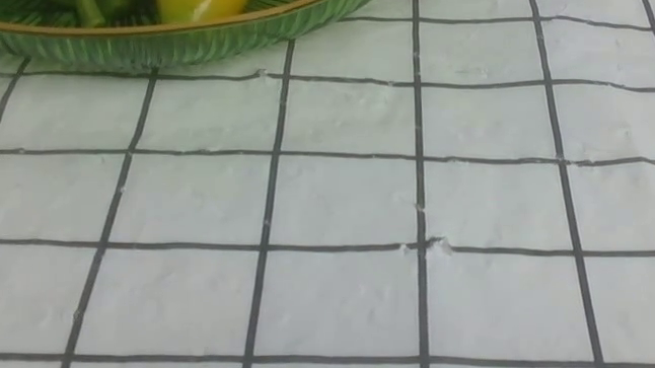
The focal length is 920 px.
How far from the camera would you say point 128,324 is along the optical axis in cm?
26.5

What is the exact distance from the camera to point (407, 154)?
311 mm

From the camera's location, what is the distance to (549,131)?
0.317 meters

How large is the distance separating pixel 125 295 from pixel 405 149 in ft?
0.340

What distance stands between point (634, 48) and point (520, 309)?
14.0 centimetres

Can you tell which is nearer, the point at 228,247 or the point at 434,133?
the point at 228,247

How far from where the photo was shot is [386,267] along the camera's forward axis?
27.7 cm

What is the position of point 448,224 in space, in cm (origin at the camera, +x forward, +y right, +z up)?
(28.8, 3.8, -1.3)

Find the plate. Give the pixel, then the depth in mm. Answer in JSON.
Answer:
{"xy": [131, 46], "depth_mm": 315}

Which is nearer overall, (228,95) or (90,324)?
(90,324)

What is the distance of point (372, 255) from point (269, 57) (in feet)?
0.347

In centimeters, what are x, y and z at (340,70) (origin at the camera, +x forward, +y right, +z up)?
(34.4, 0.5, 4.3)

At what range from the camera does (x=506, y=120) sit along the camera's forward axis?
32.2 cm

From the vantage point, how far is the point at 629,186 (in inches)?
11.71

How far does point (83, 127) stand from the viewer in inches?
12.79

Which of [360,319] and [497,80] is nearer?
[360,319]

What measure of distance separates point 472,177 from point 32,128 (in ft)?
0.499

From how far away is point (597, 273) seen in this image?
273 mm
